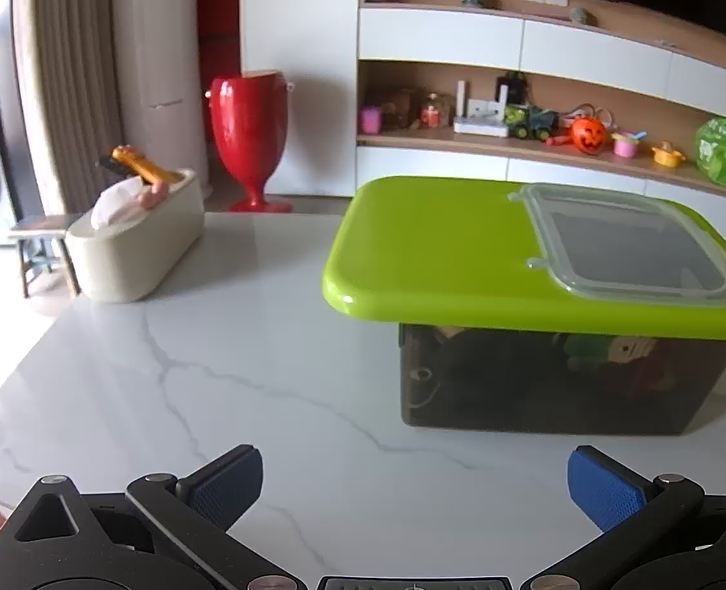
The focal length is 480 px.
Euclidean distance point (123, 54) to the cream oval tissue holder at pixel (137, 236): 148.4 centimeters
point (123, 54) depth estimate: 153.6 centimeters
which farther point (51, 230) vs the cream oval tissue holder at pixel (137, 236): point (51, 230)
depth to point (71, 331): 53.5 centimeters
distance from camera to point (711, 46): 133.3 centimeters
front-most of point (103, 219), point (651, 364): point (651, 364)
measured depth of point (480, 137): 175.1 centimeters
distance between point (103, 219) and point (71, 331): 14.7 centimeters
